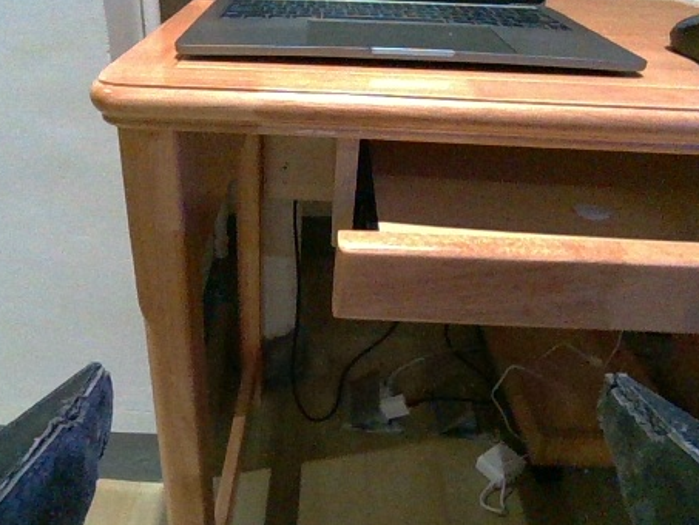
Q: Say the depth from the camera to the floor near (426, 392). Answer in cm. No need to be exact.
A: 117 cm
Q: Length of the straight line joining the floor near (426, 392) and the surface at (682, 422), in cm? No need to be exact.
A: 111 cm
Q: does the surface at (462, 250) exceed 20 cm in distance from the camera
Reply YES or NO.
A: YES
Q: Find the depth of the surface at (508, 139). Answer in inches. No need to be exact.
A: 14 in
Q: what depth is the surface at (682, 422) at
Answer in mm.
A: 88 mm
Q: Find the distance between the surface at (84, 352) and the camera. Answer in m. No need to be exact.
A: 0.79 m
